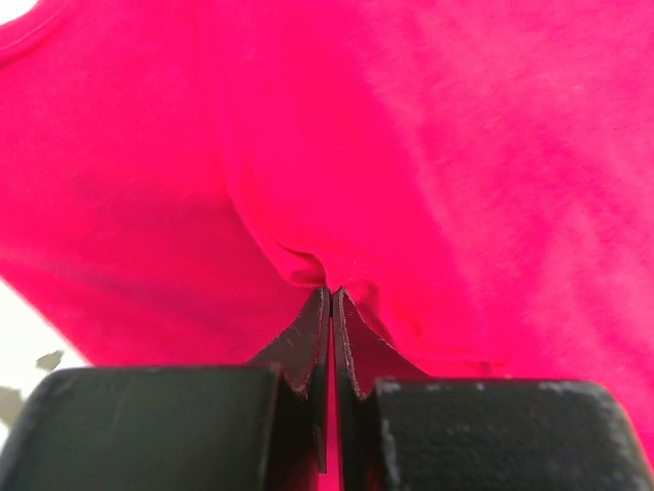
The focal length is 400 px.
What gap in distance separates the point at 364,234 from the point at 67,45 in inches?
5.46

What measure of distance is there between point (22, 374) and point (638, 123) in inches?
10.86

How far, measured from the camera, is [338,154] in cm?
16.1

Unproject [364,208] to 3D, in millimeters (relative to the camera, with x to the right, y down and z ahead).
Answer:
(12, -18, 163)

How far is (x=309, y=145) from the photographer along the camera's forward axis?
0.528ft

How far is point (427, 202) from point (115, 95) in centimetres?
13.1

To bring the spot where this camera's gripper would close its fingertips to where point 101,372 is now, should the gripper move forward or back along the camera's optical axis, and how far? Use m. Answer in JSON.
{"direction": "back", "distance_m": 0.116}

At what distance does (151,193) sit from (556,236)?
0.166m

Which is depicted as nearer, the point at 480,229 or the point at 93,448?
the point at 93,448

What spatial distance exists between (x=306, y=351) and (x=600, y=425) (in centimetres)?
6.4

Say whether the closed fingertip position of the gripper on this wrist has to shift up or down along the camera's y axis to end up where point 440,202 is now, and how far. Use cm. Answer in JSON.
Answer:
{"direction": "up", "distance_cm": 3.8}

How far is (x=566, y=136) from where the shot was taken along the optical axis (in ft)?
0.536

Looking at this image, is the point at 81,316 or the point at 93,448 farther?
the point at 81,316

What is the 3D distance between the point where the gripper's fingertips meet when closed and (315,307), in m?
0.028

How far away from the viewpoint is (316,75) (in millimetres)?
158

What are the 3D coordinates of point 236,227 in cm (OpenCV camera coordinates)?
(-4.0, -1.0, 16.2)

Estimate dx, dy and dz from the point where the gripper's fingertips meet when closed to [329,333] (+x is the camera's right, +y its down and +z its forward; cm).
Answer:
(0.0, 0.3, -4.5)

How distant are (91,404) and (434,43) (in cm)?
17.1

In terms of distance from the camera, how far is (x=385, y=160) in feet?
0.526

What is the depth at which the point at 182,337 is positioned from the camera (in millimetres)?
166

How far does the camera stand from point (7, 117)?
0.158 m

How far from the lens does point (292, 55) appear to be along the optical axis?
0.157 metres

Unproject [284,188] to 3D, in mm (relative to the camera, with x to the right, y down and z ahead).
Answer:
(-20, -25, 160)

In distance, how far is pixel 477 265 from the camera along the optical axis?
16.6cm

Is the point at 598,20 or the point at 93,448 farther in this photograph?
the point at 598,20
